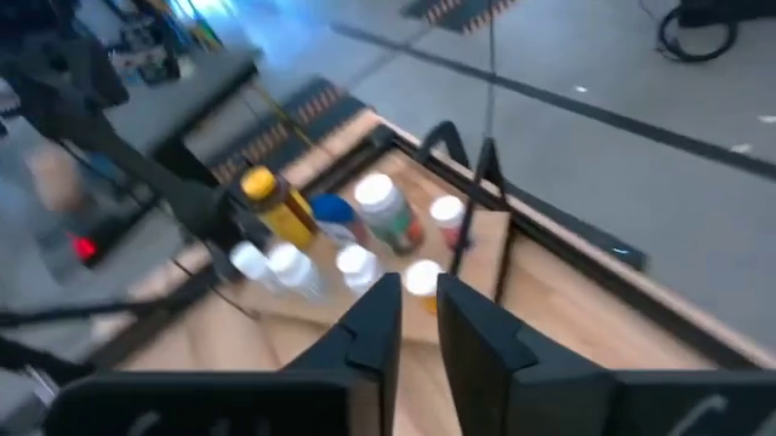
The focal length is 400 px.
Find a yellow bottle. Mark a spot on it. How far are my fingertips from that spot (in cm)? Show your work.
Where the fingertips would meet: pixel (423, 287), depth: about 10.9 cm
Yellow bottle: pixel (279, 204), depth: about 58.5 cm
Ahead = object depth - fingertip depth = 58.5 - 10.9 = 47.6 cm
Right of the fingertips: about -16.7 cm
Down from the fingertips: about -4.3 cm
Total distance = sqrt(ahead^2 + right^2 + down^2) = sqrt(47.6^2 + (-16.7)^2 + (-4.3)^2) = 50.6 cm
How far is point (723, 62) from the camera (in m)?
1.69
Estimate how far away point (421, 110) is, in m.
2.32
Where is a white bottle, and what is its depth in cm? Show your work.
Pixel: (359, 268)
Edges: (344, 278), (372, 255)
Apparent size = sqrt((372 - 344)^2 + (278 - 255)^2) = 36 px
Physical size: about 4.6 cm
Distance from the camera = focal length * physical size / apparent size = 400 * 4.6 / 36 = 51.1 cm
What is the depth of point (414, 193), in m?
0.70
